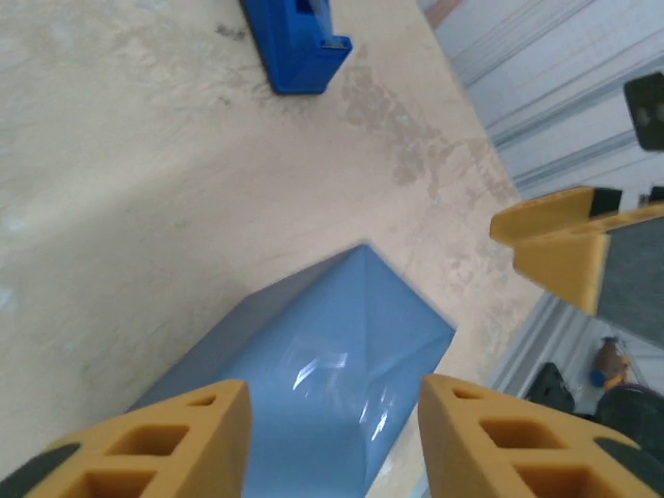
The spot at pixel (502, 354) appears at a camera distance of 0.473 m.
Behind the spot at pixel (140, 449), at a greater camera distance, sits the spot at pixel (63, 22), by 0.212 m.
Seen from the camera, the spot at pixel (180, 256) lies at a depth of 0.291 m.
